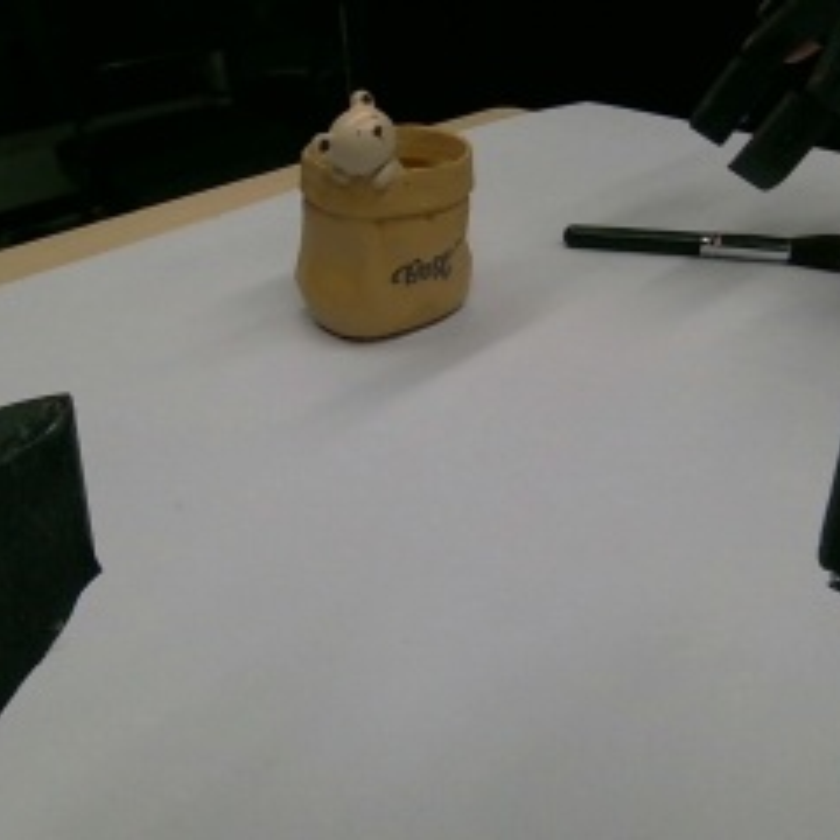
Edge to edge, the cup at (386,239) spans 7.4 cm.
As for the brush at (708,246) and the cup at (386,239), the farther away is the brush.
